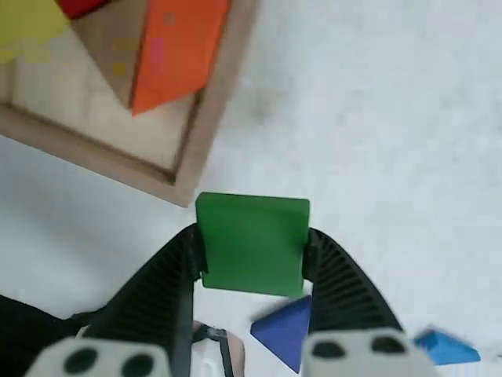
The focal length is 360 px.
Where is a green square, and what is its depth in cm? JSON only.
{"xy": [251, 246], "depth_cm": 12.4}
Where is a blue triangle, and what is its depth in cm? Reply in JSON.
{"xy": [287, 333], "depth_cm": 22.5}
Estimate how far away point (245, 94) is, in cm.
15.2
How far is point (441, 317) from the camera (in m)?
0.215
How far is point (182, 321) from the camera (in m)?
0.092
